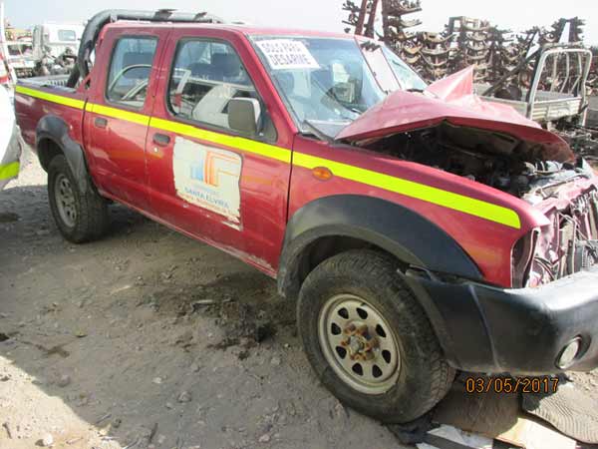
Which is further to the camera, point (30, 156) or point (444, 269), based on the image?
point (30, 156)

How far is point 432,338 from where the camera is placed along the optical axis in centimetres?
227

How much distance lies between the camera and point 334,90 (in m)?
3.06

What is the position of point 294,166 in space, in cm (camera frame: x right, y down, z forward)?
(-2, -30, 268)

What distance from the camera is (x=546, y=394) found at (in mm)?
2762

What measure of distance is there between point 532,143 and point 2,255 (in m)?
4.29

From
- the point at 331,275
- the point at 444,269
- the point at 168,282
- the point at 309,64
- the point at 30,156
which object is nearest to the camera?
the point at 444,269

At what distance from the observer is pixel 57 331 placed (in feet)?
11.0

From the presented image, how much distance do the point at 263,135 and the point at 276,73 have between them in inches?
14.8

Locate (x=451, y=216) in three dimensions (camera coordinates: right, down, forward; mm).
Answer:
(642, -36, 2158)

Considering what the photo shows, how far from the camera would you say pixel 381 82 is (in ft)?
11.2

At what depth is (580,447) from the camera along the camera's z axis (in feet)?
8.08

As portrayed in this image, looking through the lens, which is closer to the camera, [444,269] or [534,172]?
[444,269]

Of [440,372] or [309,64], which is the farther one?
[309,64]

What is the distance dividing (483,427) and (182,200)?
220 centimetres

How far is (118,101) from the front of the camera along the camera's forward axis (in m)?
3.85

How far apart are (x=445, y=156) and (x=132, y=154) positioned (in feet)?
7.16

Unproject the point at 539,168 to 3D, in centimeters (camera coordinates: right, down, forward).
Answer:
(138, -32, 296)

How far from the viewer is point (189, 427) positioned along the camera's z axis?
2553 millimetres

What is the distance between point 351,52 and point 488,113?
3.79 feet

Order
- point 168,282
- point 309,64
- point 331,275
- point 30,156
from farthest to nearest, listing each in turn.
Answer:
point 30,156 > point 168,282 > point 309,64 > point 331,275

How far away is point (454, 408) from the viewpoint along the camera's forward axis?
266 centimetres

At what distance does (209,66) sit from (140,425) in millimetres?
2101
